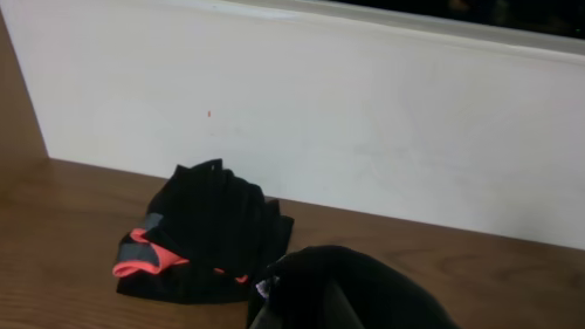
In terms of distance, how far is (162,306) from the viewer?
0.56m

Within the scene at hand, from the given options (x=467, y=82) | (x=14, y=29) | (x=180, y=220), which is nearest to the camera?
(x=180, y=220)

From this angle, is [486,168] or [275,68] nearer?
[275,68]

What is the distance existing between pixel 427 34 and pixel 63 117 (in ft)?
2.23

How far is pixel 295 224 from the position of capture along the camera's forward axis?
0.72 meters

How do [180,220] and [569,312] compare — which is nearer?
[180,220]

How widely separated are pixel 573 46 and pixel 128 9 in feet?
2.28

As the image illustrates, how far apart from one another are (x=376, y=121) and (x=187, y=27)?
34.5 centimetres

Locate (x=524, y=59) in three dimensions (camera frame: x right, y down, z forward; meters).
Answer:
(0.348, -0.158, 0.558)

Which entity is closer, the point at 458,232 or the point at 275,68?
the point at 275,68

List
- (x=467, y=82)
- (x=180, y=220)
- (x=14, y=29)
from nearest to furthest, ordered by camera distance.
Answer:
(x=180, y=220)
(x=467, y=82)
(x=14, y=29)

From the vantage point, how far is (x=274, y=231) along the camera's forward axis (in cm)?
64.6

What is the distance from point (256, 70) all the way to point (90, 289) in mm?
423

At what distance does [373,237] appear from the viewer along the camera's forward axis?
2.348ft

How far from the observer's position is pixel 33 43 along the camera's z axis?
0.66 metres

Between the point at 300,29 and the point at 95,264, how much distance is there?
1.605ft

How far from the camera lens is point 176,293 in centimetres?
54.6

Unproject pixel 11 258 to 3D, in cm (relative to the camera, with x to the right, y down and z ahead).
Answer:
(-44.2, 14.7, 59.8)

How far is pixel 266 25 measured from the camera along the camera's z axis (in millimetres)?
585

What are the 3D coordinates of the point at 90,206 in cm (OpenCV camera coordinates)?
(-37.4, 7.8, 70.6)

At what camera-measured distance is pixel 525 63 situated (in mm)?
561

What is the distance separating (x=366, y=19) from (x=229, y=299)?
469 millimetres

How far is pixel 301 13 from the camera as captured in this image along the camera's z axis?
0.57 m
